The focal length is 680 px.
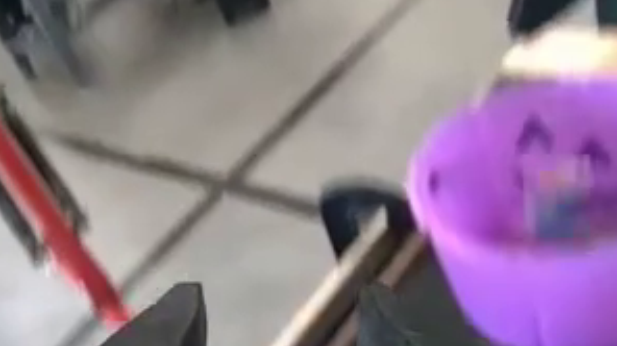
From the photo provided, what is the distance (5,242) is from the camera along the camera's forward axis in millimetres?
2521

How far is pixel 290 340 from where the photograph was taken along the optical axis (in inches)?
21.34

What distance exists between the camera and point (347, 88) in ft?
8.550

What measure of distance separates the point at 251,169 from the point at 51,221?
2.054 meters

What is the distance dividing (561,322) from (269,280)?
1.515 meters

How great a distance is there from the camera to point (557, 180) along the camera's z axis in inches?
21.23

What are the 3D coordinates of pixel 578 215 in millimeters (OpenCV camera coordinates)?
(204, 34, 542)

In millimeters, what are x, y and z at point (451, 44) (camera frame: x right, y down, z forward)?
(521, -475, 2619)

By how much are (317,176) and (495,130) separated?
67.19 inches

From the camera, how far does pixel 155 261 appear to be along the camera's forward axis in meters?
2.127

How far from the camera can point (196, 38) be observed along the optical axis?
3.484m

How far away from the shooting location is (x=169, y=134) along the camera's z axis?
9.105 ft

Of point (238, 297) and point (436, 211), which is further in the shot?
point (238, 297)

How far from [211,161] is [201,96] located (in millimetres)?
553

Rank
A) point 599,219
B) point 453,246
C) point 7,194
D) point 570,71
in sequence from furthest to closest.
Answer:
point 570,71, point 599,219, point 453,246, point 7,194

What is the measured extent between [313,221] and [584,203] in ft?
4.985

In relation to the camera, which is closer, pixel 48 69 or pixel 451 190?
pixel 451 190

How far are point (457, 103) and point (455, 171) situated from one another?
1849 mm

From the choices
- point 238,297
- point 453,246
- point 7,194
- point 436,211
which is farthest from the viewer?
point 238,297

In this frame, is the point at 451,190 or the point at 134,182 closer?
the point at 451,190

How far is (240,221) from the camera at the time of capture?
2.152 meters

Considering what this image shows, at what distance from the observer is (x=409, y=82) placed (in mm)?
2507

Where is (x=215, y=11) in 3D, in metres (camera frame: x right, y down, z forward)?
(-0.513, -0.874, 3.671)
